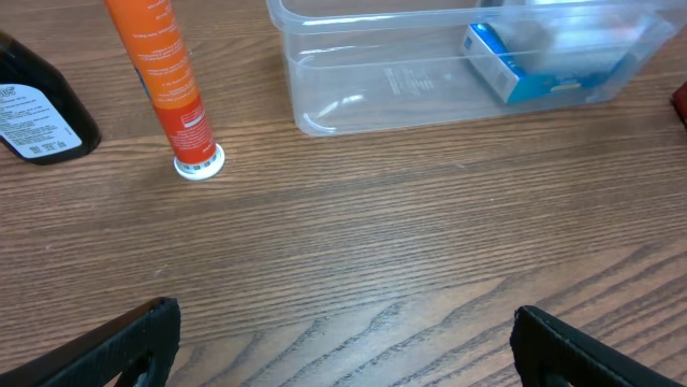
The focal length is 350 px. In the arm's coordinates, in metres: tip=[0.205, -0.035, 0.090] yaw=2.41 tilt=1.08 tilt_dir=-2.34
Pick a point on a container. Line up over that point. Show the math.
Container: at (399, 63)
Spot straight below the gripper: (329, 375)
Gap right in the picture ≈ 0.038 m
Gap up in the picture ≈ 0.171 m
Picture right, in the arm's axes = (cos(yaw), sin(yaw)) = (cos(2.41), sin(2.41)) = (-0.744, 0.668)
Picture up, in the arm's axes = (-sin(yaw), cos(yaw)) = (-0.668, -0.744)
Move = gap right * picture right + gap up * picture up = 0.038 * (-0.744, 0.668) + 0.171 * (-0.668, -0.744) = (-0.143, -0.102) m
New position = tip + move = (0.205, -0.035) + (-0.143, -0.102) = (0.062, -0.137) m
Length of the move = sqrt((-0.143)^2 + (-0.102)^2) = 0.176 m
Lined up before the move (within 0.02 m)? 0.176 >= 0.02, so no
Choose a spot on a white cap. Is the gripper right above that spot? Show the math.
White cap: at (201, 171)
Spot straight below the gripper: (329, 375)
Gap right in the picture ≈ -0.092 m
Gap up in the picture ≈ 0.123 m
Picture right, in the arm's axes = (cos(yaw), sin(yaw)) = (cos(2.41), sin(2.41)) = (-0.744, 0.668)
Picture up, in the arm's axes = (-sin(yaw), cos(yaw)) = (-0.668, -0.744)
Move = gap right * picture right + gap up * picture up = -0.092 * (-0.744, 0.668) + 0.123 * (-0.668, -0.744) = (-0.014, -0.153) m
New position = tip + move = (0.205, -0.035) + (-0.014, -0.153) = (0.191, -0.188) m
Length of the move = sqrt((-0.014)^2 + (-0.153)^2) = 0.154 m
Lined up (within 0.02 m)? 0.154 >= 0.02, so no
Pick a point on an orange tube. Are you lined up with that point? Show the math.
Orange tube: at (144, 17)
Spot straight below the gripper: (329, 375)
Gap right in the picture ≈ -0.090 m
Gap up in the picture ≈ 0.127 m
Picture right, in the arm's axes = (cos(yaw), sin(yaw)) = (cos(2.41), sin(2.41)) = (-0.744, 0.668)
Picture up, in the arm's axes = (-sin(yaw), cos(yaw)) = (-0.668, -0.744)
Move = gap right * picture right + gap up * picture up = -0.090 * (-0.744, 0.668) + 0.127 * (-0.668, -0.744) = (-0.018, -0.155) m
New position = tip + move = (0.205, -0.035) + (-0.018, -0.155) = (0.187, -0.190) m
Length of the move = sqrt((-0.018)^2 + (-0.155)^2) = 0.156 m
Lined up (within 0.02 m)? 0.156 >= 0.02, so no
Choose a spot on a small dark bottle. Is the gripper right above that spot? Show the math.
Small dark bottle: at (48, 128)
Spot straight below the gripper: (329, 375)
Gap right in the picture ≈ -0.187 m
Gap up in the picture ≈ 0.136 m
Picture right, in the arm's axes = (cos(yaw), sin(yaw)) = (cos(2.41), sin(2.41)) = (-0.744, 0.668)
Picture up, in the arm's axes = (-sin(yaw), cos(yaw)) = (-0.668, -0.744)
Move = gap right * picture right + gap up * picture up = -0.187 * (-0.744, 0.668) + 0.136 * (-0.668, -0.744) = (0.048, -0.226) m
New position = tip + move = (0.205, -0.035) + (0.048, -0.226) = (0.253, -0.261) m
Length of the move = sqrt(0.048^2 + (-0.226)^2) = 0.231 m
Lined up (within 0.02 m)? 0.231 >= 0.02, so no
